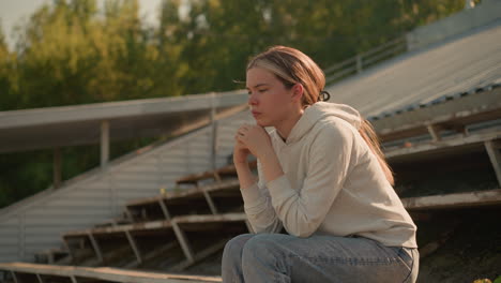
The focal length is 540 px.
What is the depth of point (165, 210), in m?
7.234
